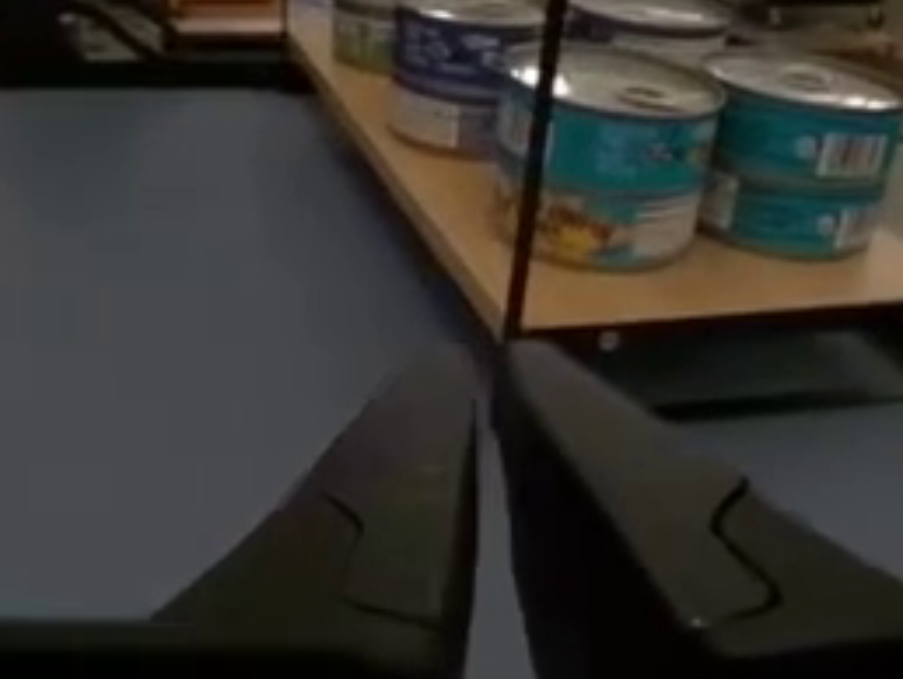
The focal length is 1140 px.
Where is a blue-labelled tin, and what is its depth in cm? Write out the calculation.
Pixel: (810, 113)
Endpoints: (725, 109), (897, 140)
Apparent size = √((897 - 725)² + (140 - 109)²) = 175 px
True size ≈ 6.7 cm
Distance from the camera = focal length · true size / apparent size = 1140 · 6.7 / 175 = 43.6 cm
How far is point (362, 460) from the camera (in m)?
0.078
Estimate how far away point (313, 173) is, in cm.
62.0
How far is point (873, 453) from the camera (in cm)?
40.9
